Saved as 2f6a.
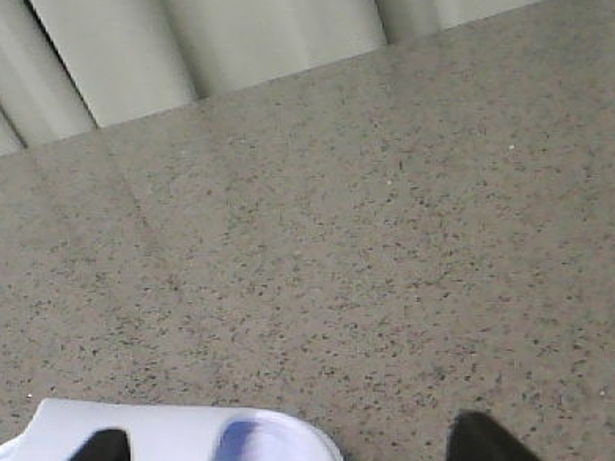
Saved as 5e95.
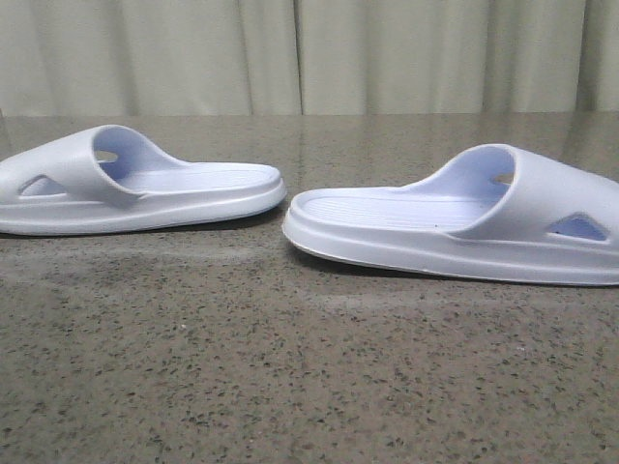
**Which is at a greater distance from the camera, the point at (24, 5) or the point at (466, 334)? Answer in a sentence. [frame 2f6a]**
Of the point at (24, 5) and the point at (466, 334), the camera is farther from the point at (24, 5).

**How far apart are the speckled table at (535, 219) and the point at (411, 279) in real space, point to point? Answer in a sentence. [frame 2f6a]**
The direct distance between the speckled table at (535, 219) and the point at (411, 279) works out to 0.07 m.

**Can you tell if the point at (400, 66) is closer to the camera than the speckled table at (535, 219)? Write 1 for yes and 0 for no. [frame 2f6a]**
0

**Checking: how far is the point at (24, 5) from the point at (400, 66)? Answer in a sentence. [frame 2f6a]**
Going straight from the point at (24, 5) to the point at (400, 66) covers 0.31 m.

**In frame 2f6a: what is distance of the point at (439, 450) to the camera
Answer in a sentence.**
Relative to the camera, the point at (439, 450) sits at a depth of 0.30 m.

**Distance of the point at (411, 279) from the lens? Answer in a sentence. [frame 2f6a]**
Relative to the camera, the point at (411, 279) sits at a depth of 0.39 m.

